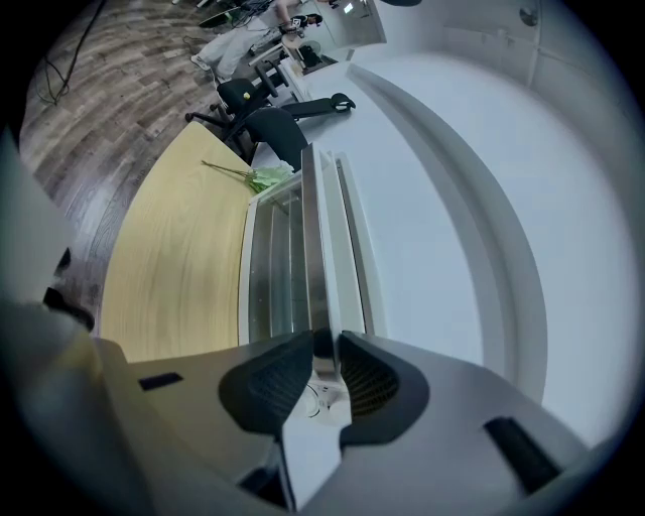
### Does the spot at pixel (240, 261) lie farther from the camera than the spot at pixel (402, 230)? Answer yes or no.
No

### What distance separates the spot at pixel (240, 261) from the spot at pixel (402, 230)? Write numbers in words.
Sixty centimetres

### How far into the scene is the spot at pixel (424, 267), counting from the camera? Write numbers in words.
Fifty-three centimetres

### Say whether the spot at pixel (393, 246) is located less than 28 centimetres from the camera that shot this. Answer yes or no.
No

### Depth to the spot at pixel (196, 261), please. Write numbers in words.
Twenty-two centimetres

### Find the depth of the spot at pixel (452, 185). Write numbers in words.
Fifty-five centimetres

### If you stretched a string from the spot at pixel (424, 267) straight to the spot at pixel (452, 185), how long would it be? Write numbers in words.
Forty-three centimetres

